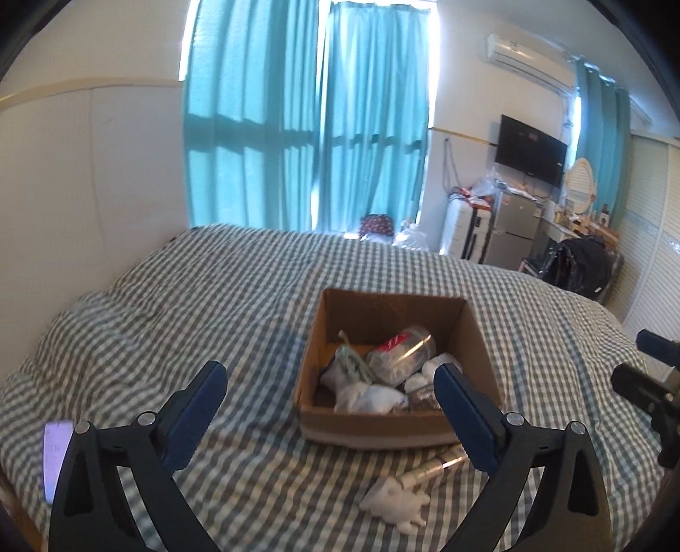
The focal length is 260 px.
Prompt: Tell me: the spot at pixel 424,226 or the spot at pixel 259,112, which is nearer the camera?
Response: the spot at pixel 259,112

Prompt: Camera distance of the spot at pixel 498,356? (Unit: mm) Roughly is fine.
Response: 381 mm

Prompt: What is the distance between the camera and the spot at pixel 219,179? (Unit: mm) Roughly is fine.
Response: 967 mm

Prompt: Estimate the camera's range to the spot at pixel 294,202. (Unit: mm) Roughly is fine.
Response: 1728 mm

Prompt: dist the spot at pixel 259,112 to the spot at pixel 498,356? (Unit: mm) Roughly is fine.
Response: 1341 mm

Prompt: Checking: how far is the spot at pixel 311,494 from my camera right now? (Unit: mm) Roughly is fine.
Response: 230 mm

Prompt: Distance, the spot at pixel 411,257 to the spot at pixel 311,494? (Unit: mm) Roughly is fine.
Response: 536 mm

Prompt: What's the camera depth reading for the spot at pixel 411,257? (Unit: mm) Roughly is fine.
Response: 608 mm

